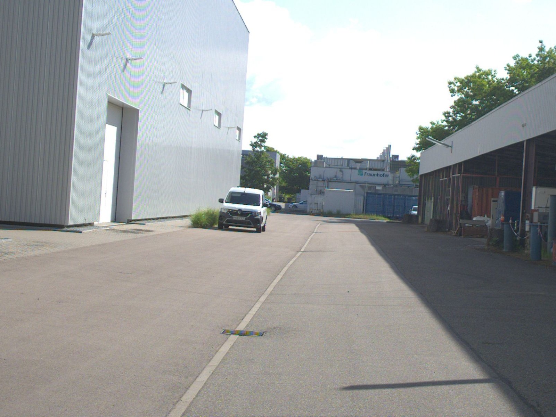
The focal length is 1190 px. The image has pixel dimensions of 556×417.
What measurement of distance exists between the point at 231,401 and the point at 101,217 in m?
29.7

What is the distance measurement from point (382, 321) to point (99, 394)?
6.92 meters

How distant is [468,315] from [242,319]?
10.6 feet

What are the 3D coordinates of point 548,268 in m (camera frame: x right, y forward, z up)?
(7.02, 30.84, -1.55)

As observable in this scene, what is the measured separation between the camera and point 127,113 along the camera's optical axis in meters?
45.1

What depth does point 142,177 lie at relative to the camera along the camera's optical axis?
151 feet

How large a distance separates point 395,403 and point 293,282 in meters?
13.2

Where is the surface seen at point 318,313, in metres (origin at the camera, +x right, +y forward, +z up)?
(0.55, 16.32, -1.43)

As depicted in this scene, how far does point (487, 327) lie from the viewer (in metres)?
14.8

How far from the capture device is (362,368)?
10.9m

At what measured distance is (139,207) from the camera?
151 feet

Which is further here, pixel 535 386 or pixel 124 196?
pixel 124 196

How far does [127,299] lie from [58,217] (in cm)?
1942

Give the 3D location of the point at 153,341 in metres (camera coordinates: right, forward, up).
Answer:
(-1.28, 12.27, -1.36)

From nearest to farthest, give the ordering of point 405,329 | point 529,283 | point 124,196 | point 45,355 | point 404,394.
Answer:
1. point 404,394
2. point 45,355
3. point 405,329
4. point 529,283
5. point 124,196

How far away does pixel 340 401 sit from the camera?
29.9ft

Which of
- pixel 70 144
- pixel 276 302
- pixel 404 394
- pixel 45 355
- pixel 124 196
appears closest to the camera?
pixel 404 394

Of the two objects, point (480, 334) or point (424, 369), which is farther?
point (480, 334)

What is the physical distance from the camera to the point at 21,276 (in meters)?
17.9

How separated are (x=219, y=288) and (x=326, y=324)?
4677 mm

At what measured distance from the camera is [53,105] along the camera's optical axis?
3522 cm

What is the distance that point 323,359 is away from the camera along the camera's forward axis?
11.6 m

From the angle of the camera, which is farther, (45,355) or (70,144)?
(70,144)
